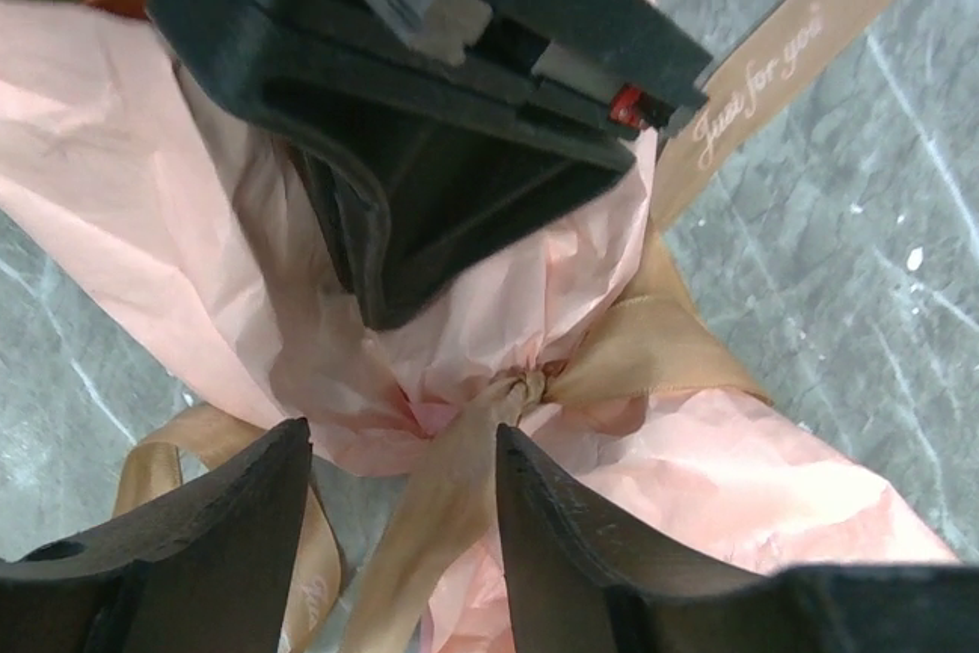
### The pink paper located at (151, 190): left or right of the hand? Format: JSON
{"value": "left"}

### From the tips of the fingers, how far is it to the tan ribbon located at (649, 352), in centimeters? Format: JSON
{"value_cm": 7.1}

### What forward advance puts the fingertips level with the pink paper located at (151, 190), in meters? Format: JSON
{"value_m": 0.043}

